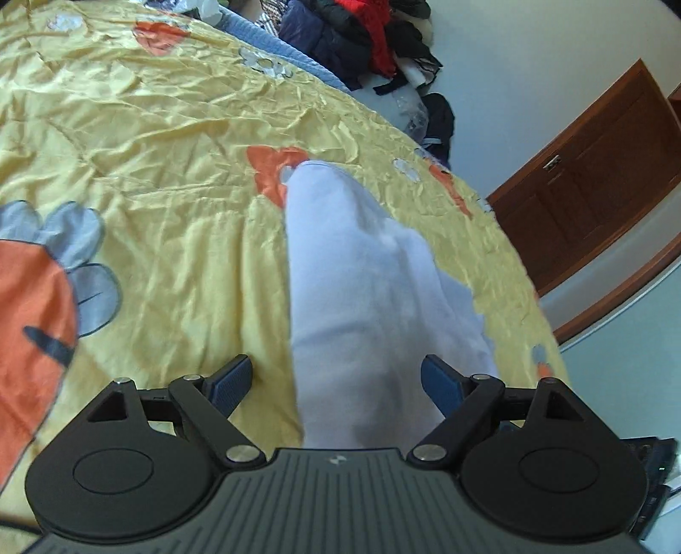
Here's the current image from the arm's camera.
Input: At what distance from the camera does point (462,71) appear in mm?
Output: about 1507 millimeters
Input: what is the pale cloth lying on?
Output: a yellow bedspread
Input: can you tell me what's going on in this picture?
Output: a gripper is positioned over a bed where a pale piece of cloth is lying, with a pile of clothes and brown woodwork in the background.
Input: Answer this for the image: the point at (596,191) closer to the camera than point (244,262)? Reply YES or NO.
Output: NO
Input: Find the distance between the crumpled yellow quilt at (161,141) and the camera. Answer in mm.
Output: about 190 millimeters
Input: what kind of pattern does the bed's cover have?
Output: big orange and grey-blue flowers
